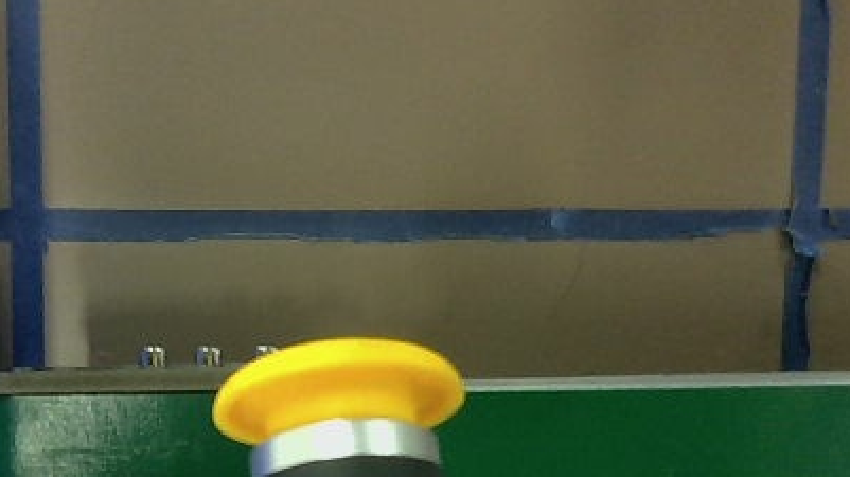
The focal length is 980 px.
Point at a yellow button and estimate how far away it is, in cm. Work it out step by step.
Pixel: (340, 378)
Endpoints: (217, 399), (458, 375)
Size in pixels = √((458 − 217)² + (399 − 375)²) = 242 px
Real size ≈ 4.1 cm
Depth = focal length × real size ÷ size in pixels = 980 × 4.1 ÷ 242 = 16.6 cm
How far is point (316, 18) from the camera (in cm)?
30.4
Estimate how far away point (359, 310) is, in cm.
31.1
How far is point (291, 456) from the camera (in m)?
0.158
